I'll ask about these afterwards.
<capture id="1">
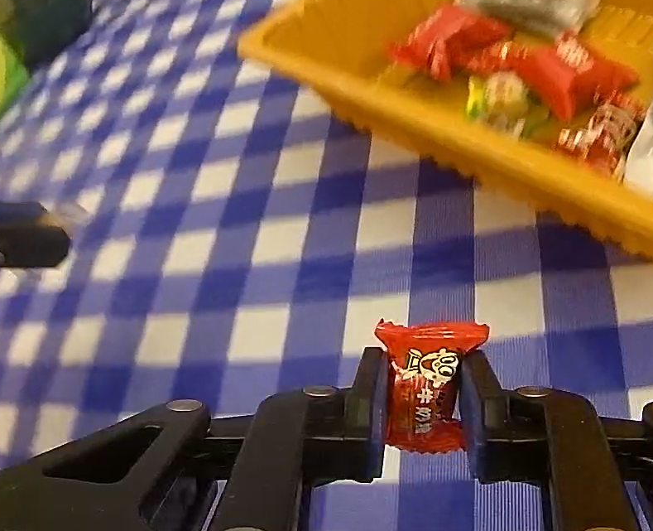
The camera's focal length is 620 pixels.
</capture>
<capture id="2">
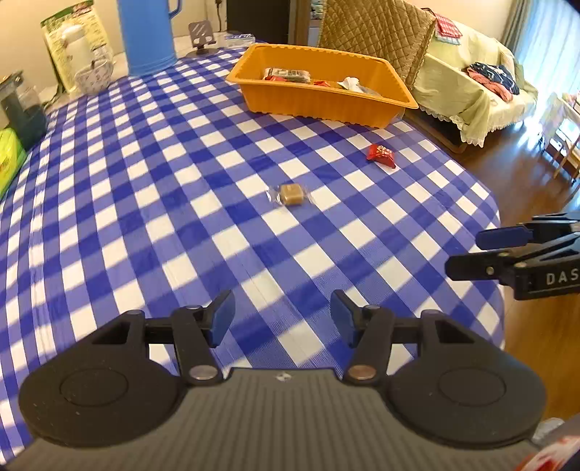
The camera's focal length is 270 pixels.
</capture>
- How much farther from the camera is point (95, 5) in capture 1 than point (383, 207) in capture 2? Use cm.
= 41.7
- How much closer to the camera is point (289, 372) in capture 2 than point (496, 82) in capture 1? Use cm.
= 24.0
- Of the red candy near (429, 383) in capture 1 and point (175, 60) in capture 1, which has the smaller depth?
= red candy near (429, 383) in capture 1
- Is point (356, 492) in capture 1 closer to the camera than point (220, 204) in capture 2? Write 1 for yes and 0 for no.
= 1
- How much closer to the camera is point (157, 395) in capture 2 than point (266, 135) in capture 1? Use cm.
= 32.9
